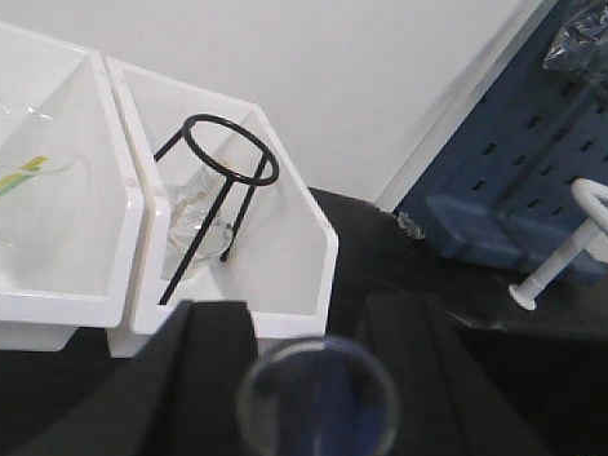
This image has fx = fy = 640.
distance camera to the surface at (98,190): 15.8 inches
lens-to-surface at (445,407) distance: 3.6 inches
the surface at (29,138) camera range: 18.2 inches
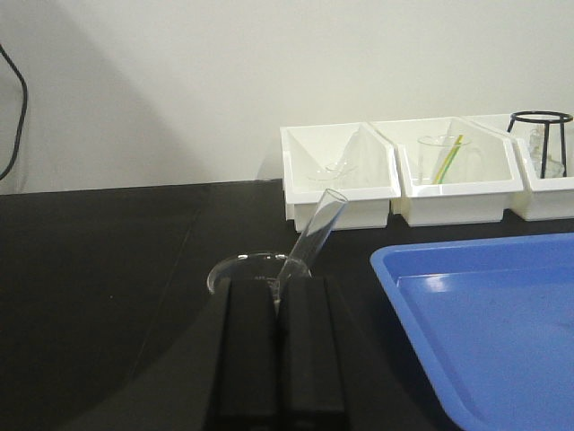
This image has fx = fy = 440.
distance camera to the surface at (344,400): 2.8 inches
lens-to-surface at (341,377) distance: 3.0 inches
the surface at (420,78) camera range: 31.9 inches
